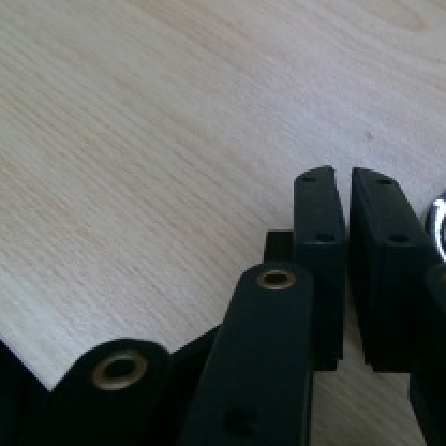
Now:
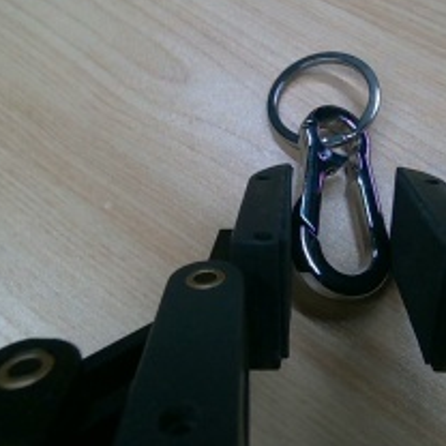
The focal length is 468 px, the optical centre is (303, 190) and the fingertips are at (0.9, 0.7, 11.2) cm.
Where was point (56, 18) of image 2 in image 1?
out of view
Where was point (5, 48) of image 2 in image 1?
[251, 1]
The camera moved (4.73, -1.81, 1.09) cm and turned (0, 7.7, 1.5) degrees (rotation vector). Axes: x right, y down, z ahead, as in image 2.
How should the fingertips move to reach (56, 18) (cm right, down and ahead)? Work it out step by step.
Same point in image 1: out of view, so can't triangulate
Depth by eye ≈ 13.6 cm
Right of the camera = (x − centre x) × depth / focal length = (56 − 303) × 13.6 / 468 = -7.2 cm
Down from the camera = (y − centre y) × depth / focal length = (18 − 190) × 13.6 / 468 = -5.0 cm
Offset = (right, down, depth) − fingertips = (-7.2, -5.0, 13.6) − (0.9, 0.7, 11.2) = (-8.1, -5.7, 2.4) cm
Would closing now pinch that exact spot? no
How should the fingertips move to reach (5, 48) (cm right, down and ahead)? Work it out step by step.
Same point in image 1: (251, 1)
Lens distortion: small
With the camera's turn undone = (251, 1) rotated by (0, -7.7, -1.5) degrees = (181, -1)
Shift in x = 181 − 5 = 176 px
Pixels from centre = 181 − 303 = -122 px
Depth = (focal length × move right − pixels from centre × move ahead) / shift = (468 × 4.73 − (-122) × 1.09) / 176 = (2213.64 − (-132.98)) / 176 = 2346.62 / 176 = 13.3 cm
Right of the camera = (x − centre x) × depth / focal length = (5 − 303) × 13.3 / 468 = -8.5 cm
Down from the camera = (y − centre y) × depth / focal length = (48 − 190) × 13.3 / 468 = -4.0 cm
Offset = (right, down, depth) − fingertips = (-8.5, -4.0, 13.3) − (0.9, 0.7, 11.2) = (-9.4, -4.7, 2.1) cm
Would closing now pinch that exact spot? no
